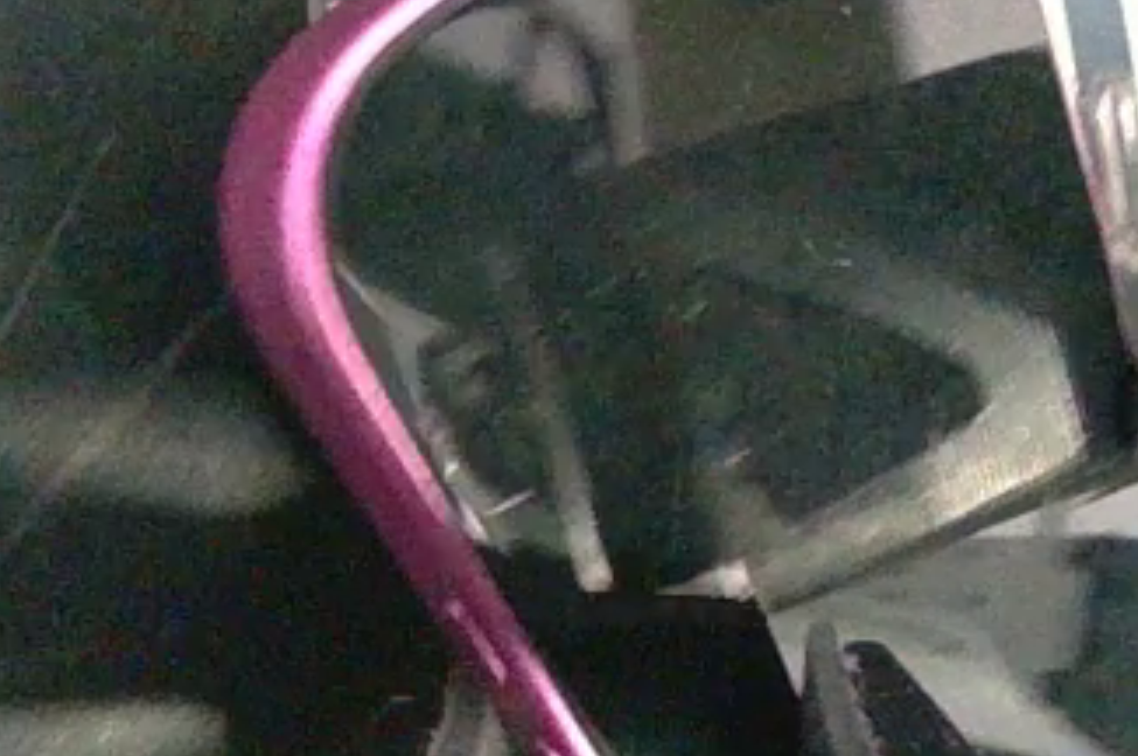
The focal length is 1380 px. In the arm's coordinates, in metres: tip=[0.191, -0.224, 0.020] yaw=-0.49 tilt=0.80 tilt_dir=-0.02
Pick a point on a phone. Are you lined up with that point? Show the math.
Phone: at (653, 274)
Spot straight below the gripper: (652, 717)
Offset right in the picture ≈ -0.001 m
Offset up in the picture ≈ 0.031 m
Picture right, in the arm's axes = (cos(yaw), sin(yaw)) = (cos(-0.49), sin(-0.49)) = (0.882, -0.471)
Picture up, in the arm's axes = (-sin(yaw), cos(yaw)) = (0.471, 0.882)
Move = offset right × picture right + offset up × picture up = -0.001 × (0.882, -0.471) + 0.031 × (0.471, 0.882) = (0.014, 0.028) m
New position = tip + move = (0.191, -0.224) + (0.014, 0.028) = (0.205, -0.196) m
Distance to move = √(0.014² + 0.028²) = 0.031 m
Lined up (within 0.02 m)? 0.031 ≥ 0.02, so no
